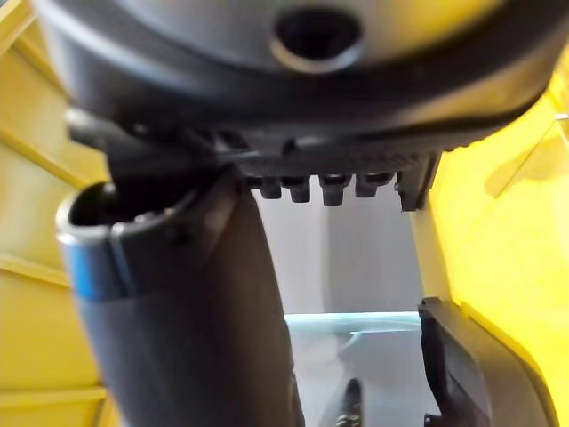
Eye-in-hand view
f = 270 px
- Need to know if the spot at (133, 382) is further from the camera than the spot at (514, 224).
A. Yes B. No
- B.
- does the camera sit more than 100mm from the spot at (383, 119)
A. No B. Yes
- A.
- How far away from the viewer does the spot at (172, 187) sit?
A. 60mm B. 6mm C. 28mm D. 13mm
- A.
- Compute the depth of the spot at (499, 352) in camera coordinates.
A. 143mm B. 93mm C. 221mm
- A.
